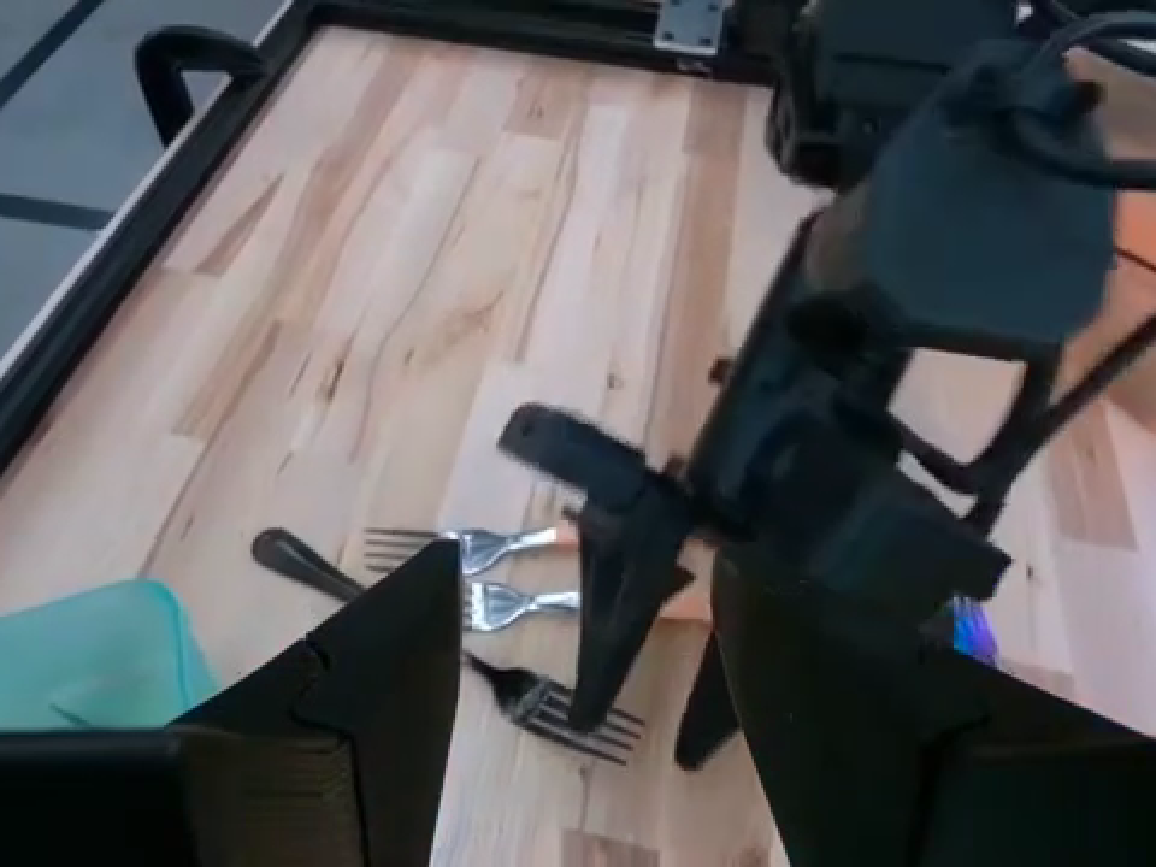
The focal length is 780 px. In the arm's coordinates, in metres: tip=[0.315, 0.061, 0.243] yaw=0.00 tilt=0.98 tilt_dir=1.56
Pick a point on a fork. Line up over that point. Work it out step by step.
Fork: pixel (528, 694)
Where the gripper would land: (532, 854)
Error right in the image ~ -0.002 m
Error up in the image ~ 0.064 m
Image right, in the arm's axes = (cos(yaw), sin(yaw)) = (cos(0.00), sin(0.00)) = (1.000, 0.000)
Image up, in the arm's axes = (-sin(yaw), cos(yaw)) = (0.000, 1.000)
Move = error right * image right + error up * image up = -0.002 * (1.000, 0.000) + 0.064 * (0.000, 1.000) = (-0.002, 0.064) m
New position = tip + move = (0.315, 0.061) + (-0.002, 0.064) = (0.313, 0.125) m
Distance to move = sqrt((-0.002)**2 + 0.064**2) = 0.064 m
Lined up before moving (within 0.02 m)? 0.064 >= 0.02, so no
